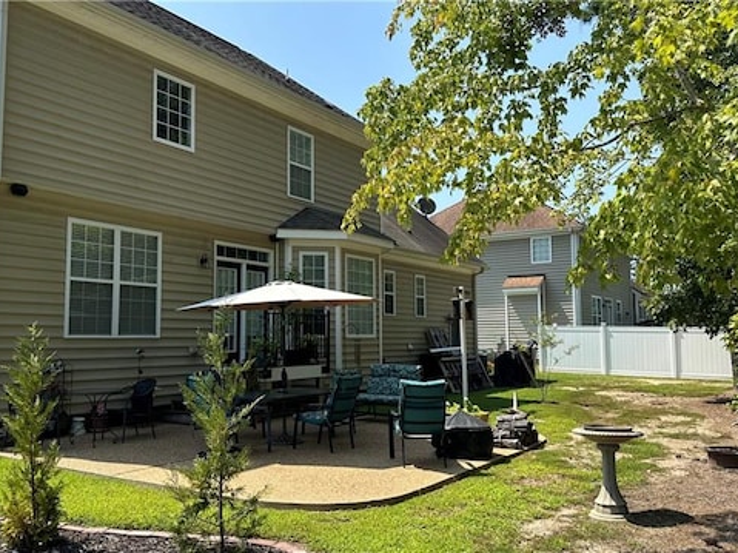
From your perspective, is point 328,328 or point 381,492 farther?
point 328,328

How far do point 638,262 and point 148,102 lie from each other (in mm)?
8480

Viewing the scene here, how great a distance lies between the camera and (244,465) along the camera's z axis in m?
4.42

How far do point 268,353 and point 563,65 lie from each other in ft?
23.8

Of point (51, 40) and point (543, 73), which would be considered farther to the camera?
point (51, 40)

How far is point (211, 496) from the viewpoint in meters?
4.35

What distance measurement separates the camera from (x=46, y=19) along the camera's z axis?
9.16 metres

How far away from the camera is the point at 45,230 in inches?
365

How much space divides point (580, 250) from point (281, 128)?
9.60 meters

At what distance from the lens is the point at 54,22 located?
9.28m

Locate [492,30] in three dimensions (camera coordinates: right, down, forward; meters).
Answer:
(1.19, -2.39, 6.40)

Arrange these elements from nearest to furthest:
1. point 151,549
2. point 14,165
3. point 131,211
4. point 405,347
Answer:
point 151,549 → point 14,165 → point 131,211 → point 405,347

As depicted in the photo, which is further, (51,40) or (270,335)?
(270,335)

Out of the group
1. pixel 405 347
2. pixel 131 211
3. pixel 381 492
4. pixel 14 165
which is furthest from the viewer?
pixel 405 347

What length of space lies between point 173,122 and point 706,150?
894 cm

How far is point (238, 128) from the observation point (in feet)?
40.9

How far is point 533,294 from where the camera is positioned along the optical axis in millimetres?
28787

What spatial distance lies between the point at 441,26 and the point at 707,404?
39.1 feet

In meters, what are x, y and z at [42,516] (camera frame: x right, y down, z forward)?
(-2.27, 1.67, 4.38)

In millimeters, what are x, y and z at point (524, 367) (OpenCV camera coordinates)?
(4403, 2587, 18772)

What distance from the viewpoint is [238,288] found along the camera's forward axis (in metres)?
12.6

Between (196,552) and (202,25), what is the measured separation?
1370 cm

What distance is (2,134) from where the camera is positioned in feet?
27.9
